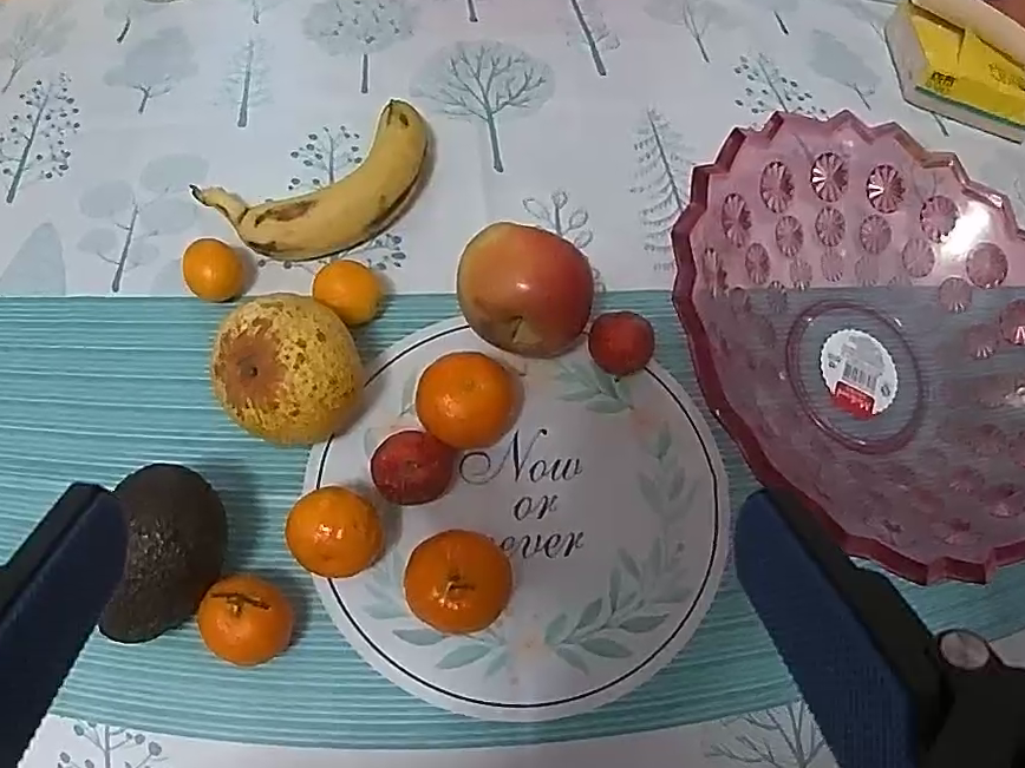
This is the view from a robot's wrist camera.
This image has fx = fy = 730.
Q: Because of the yellow pear at pixel (286, 367), which side of the frame is the safe lane, left or right?
A) right
B) left
A: A
Q: Trading the positions of the red apple at pixel (524, 290) and the dark avocado at pixel (164, 550), which of them, the red apple at pixel (524, 290) or the dark avocado at pixel (164, 550), moves to the left?
A) the dark avocado
B) the red apple
A: B
Q: Which of the banana at pixel (339, 196) or the dark avocado at pixel (164, 550) does not have the other one to its left, from the camera's view?
A) the banana
B) the dark avocado
A: B
